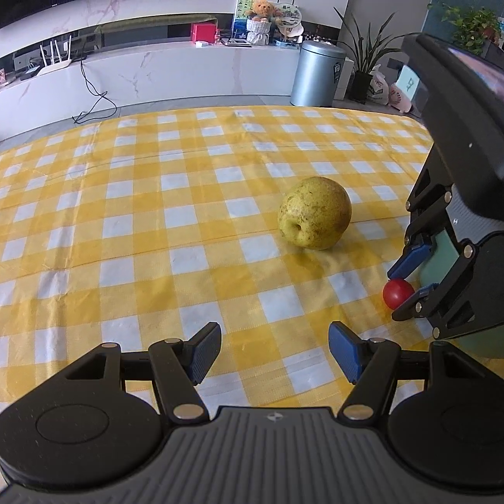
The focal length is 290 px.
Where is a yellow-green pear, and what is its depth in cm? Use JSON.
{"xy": [315, 212], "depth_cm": 21.8}
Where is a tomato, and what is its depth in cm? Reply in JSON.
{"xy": [397, 293], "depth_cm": 22.0}
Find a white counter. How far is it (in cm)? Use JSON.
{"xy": [156, 78], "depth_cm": 120.7}
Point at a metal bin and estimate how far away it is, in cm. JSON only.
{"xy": [318, 73], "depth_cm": 128.5}
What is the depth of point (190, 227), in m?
0.255
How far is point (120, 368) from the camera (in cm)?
7.6
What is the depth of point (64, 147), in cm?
31.4
